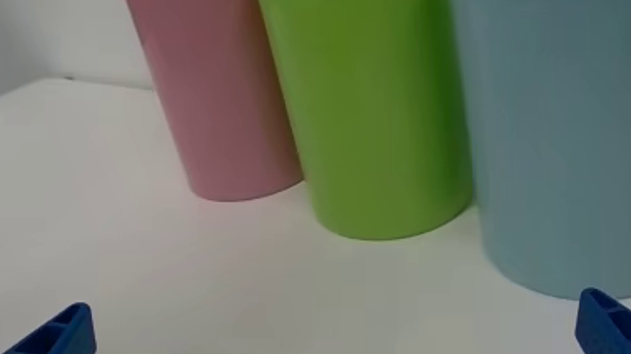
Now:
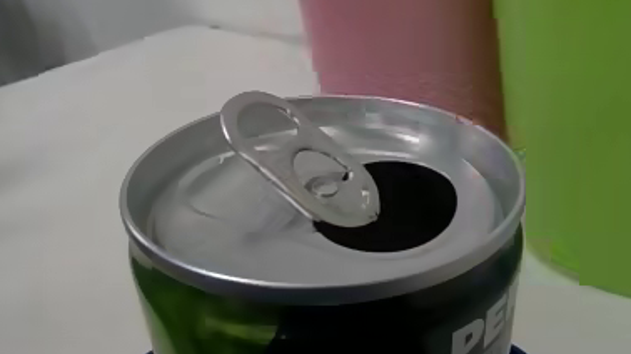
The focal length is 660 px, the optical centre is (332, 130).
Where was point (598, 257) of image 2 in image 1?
[360, 214]
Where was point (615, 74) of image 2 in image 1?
[349, 103]
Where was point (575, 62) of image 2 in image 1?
[327, 98]
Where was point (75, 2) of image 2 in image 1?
out of view
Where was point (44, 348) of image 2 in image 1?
out of view
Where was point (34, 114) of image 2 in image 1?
out of view
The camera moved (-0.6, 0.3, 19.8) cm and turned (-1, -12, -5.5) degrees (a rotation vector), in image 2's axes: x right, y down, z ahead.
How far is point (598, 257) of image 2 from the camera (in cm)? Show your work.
Match in image 1: (360, 214)
Lens distortion: small
Without the rotation = (360, 214) rotated by (1, 12, 5.5) degrees = (493, 214)
Parallax in x = 493 - 598 = -105 px
Pixels from centre = 493 - 332 = 161 px
Depth = (focal length × move right - pixels from centre × move ahead) / parallax = (660 × (-0.6) - 161 × 19.8) / (-105) = (-396 - 3187.8) / (-105) = -3583.8 / (-105) = 34.1 cm
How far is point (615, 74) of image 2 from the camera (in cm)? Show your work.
Match in image 1: (349, 103)
Lens distortion: small
Without the rotation = (349, 103) rotated by (1, 12, 5.5) degrees = (493, 99)
Parallax in x = 493 - 615 = -122 px
Pixels from centre = 493 - 332 = 161 px
Depth = (focal length × move right - pixels from centre × move ahead) / parallax = (660 × (-0.6) - 161 × 19.8) / (-122) = (-396 - 3187.8) / (-122) = -3583.8 / (-122) = 29.4 cm
